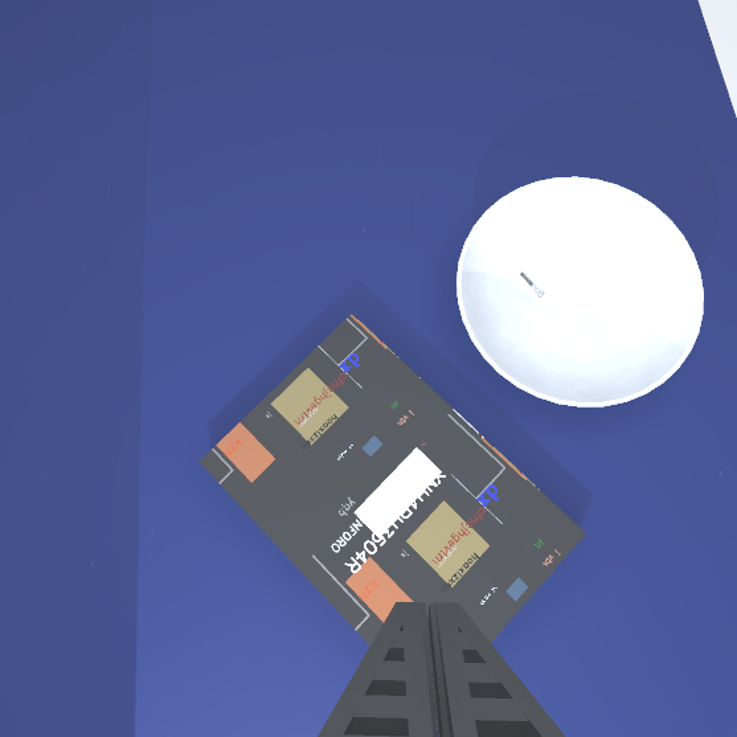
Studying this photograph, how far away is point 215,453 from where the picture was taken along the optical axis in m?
0.393

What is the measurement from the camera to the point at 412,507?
38.1 cm

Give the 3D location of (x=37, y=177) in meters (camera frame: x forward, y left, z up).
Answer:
(0.465, 0.278, 0.160)

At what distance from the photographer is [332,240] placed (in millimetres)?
445

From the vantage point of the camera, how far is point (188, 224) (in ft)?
1.481

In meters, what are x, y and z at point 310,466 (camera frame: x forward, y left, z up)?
(0.389, 0.041, -0.069)

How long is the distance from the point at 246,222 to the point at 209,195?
41mm

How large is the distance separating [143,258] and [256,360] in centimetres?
12.8

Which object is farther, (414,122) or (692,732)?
(414,122)

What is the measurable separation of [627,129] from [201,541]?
0.469 meters

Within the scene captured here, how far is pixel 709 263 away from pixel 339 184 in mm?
299

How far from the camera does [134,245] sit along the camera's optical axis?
449 mm

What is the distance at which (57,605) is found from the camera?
389 mm

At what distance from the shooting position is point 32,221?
0.456m

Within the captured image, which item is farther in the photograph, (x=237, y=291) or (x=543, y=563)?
(x=237, y=291)

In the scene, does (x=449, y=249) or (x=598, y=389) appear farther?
(x=449, y=249)

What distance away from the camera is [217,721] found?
0.370m

